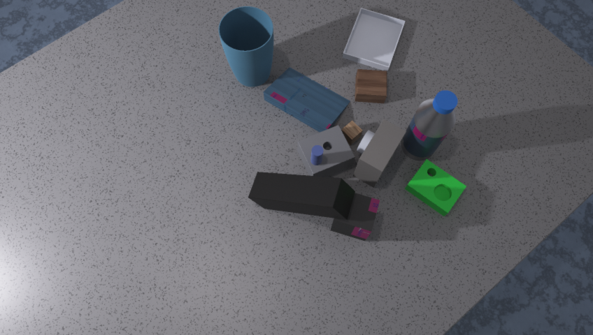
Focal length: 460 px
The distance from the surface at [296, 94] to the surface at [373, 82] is 12.9 cm.
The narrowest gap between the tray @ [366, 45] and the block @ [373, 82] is 1.7 cm.
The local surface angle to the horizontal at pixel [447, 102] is 0 degrees.
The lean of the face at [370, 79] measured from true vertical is 90 degrees.
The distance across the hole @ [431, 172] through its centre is 1.4 cm.
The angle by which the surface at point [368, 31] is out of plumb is 90 degrees.
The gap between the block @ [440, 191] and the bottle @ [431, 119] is 0.5 cm.
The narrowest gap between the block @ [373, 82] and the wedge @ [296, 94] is 0.7 cm.
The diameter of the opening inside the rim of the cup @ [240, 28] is 8.0 cm.
